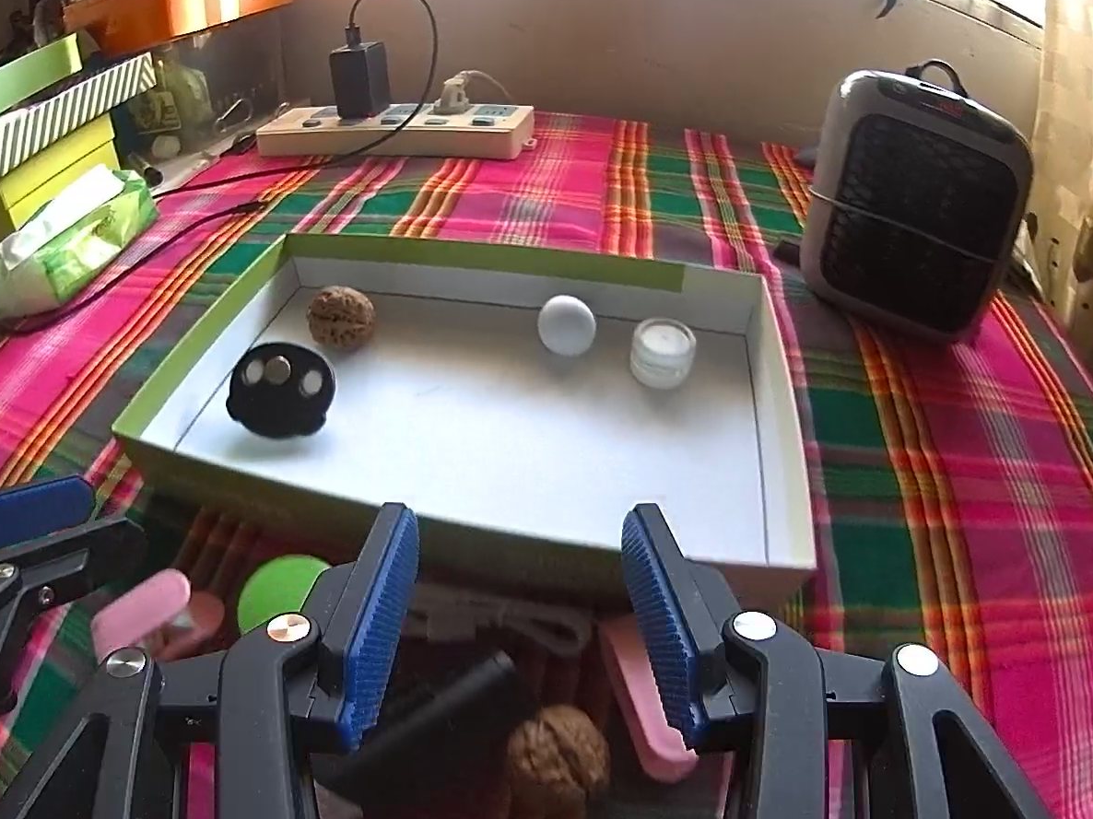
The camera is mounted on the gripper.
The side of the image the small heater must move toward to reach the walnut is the left.
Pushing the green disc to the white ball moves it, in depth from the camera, farther
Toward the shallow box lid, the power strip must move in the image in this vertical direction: down.
